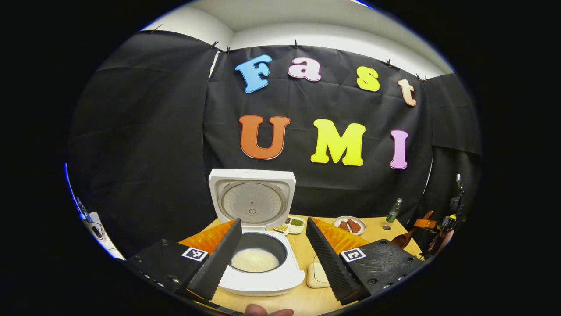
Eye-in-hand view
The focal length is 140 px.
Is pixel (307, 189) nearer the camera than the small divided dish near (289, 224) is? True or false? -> false
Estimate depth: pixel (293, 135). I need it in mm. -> 810 mm
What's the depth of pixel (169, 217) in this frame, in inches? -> 23.5 in
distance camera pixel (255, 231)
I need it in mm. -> 404 mm
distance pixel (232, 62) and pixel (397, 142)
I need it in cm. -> 130.7 cm
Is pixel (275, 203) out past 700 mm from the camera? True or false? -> false
